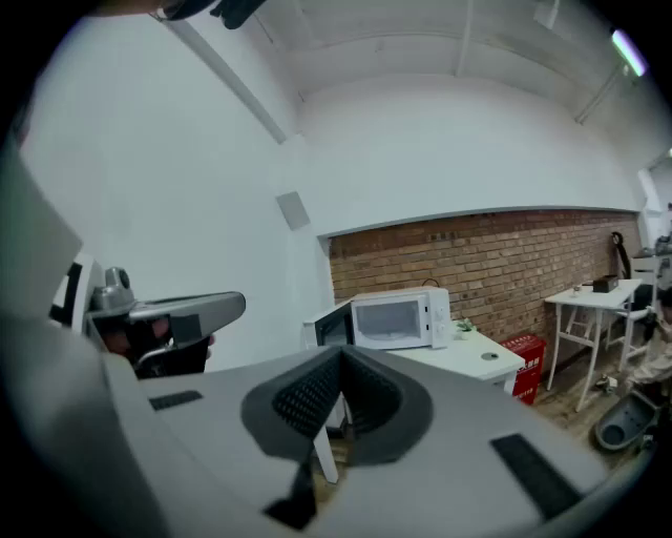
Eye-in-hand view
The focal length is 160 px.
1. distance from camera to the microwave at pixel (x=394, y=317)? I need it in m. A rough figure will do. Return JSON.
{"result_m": 0.89}
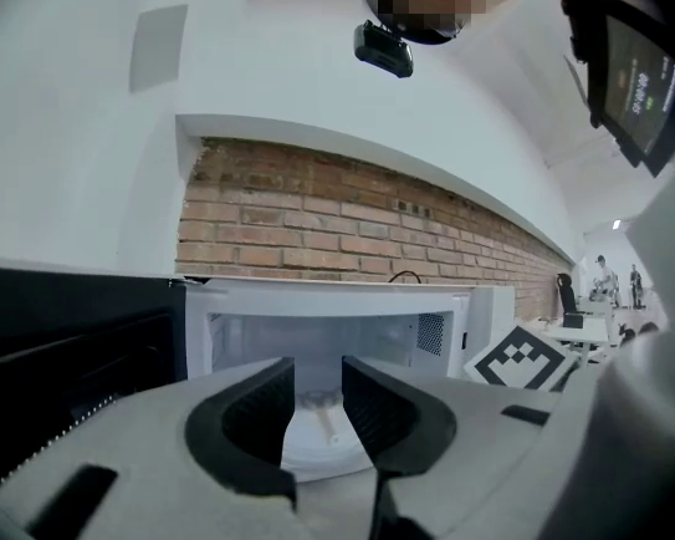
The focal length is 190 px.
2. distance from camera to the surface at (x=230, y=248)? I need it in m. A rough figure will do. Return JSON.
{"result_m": 0.46}
